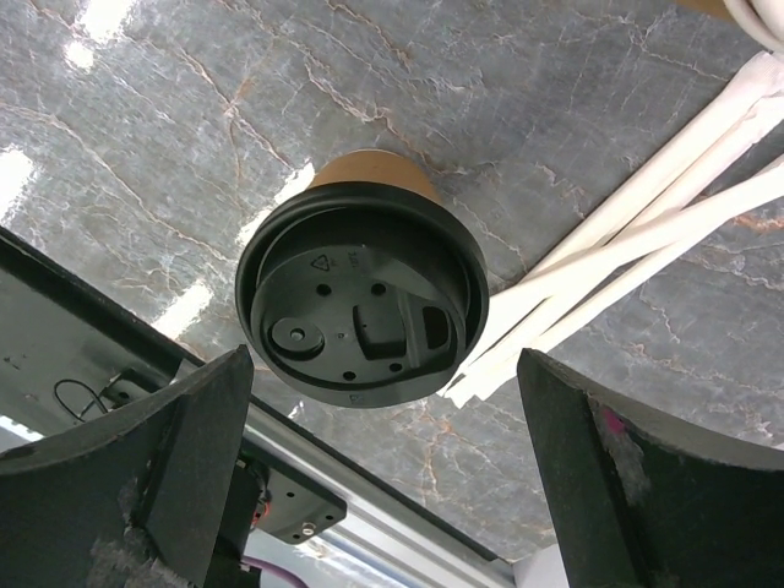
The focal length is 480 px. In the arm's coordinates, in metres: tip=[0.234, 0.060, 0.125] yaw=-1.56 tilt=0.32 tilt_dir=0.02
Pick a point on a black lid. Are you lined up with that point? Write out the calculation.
Black lid: pixel (363, 297)
Spot straight below the gripper: (383, 337)
Gap right in the picture ≈ -0.007 m
Gap up in the picture ≈ 0.017 m
Picture right, in the arm's axes = (cos(yaw), sin(yaw)) = (cos(-1.56), sin(-1.56)) = (0.011, -1.000)
Picture up, in the arm's axes = (-sin(yaw), cos(yaw)) = (1.000, 0.011)
Move = gap right * picture right + gap up * picture up = -0.007 * (0.011, -1.000) + 0.017 * (1.000, 0.011) = (0.017, 0.007) m
Goal = tip + move = (0.234, 0.060) + (0.017, 0.007) = (0.251, 0.067) m
Distance to move = sqrt(0.017^2 + 0.007^2) = 0.018 m
Lined up (within 0.02 m)? 0.018 < 0.02, so yes
